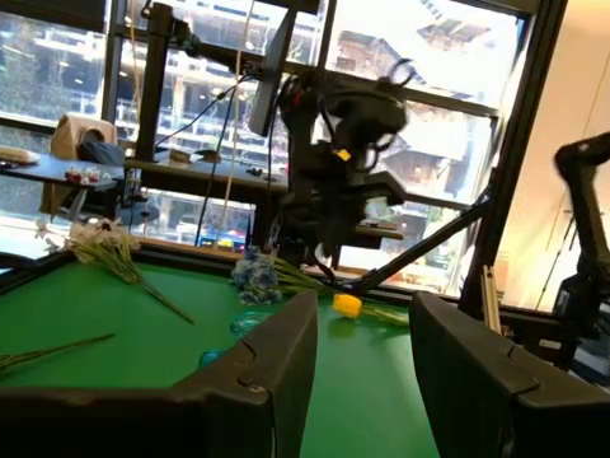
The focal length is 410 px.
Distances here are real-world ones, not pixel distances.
| direct distance point (378, 387)–point (581, 23) | 11.3 ft. |
| sensor-to-point (395, 26) distance | 10.5 ft. |
| camera-to-point (581, 23) distance | 9.3 ft. |
| 3D distance between point (437, 37) and point (548, 195) | 5.0 ft. |
